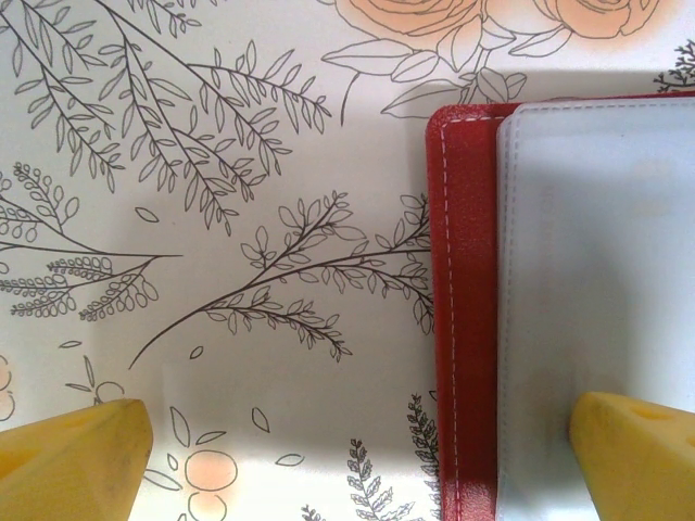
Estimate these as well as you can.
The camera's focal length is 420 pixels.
Question: Give the depth of the tabletop at (217, 130) relative to the camera.
Answer: 9.4 centimeters

Question: From this vantage point, how far off is the point at (327, 441)?
Answer: 10.2 centimeters

Question: For this image, determine the depth of the point at (550, 164).
Answer: 8.3 centimeters

